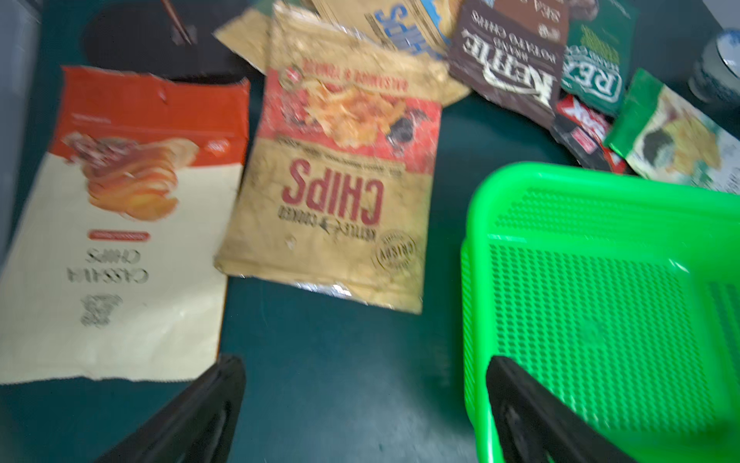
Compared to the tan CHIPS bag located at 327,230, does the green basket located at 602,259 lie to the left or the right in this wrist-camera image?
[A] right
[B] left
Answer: [A] right
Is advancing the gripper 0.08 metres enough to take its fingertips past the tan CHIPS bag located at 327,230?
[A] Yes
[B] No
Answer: [B] No
